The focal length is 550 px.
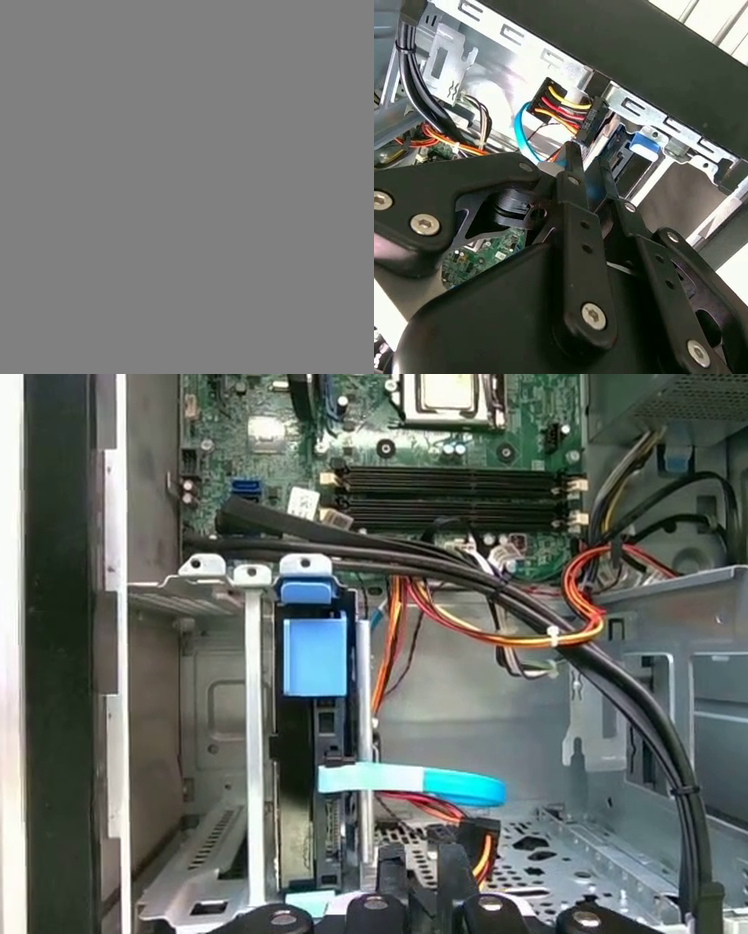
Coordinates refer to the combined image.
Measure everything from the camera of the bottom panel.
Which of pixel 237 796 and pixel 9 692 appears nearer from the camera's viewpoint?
pixel 9 692

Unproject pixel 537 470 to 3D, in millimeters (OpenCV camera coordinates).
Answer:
(101, -113, 332)

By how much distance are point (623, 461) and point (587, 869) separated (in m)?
0.24

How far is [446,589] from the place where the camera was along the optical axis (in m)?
0.34

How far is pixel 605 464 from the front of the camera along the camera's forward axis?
0.35m

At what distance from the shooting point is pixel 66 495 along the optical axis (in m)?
0.16

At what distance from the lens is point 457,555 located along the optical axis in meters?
0.28

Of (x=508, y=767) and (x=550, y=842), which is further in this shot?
(x=508, y=767)

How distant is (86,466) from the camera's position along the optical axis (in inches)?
6.46

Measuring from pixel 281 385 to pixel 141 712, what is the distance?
204 mm

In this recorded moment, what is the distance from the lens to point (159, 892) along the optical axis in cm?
20.2

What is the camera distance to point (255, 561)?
26.6 centimetres

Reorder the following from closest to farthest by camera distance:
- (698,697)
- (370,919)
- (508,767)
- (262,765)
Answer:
(370,919) < (262,765) < (698,697) < (508,767)

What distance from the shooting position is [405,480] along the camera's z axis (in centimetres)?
32.5

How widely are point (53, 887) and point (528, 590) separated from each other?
27.8 centimetres

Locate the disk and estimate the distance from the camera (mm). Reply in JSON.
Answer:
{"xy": [295, 797], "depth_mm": 190}

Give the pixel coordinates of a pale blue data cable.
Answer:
(417, 784)

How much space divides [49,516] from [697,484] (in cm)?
37.5

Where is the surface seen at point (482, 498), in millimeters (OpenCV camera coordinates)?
(66, -95, 331)
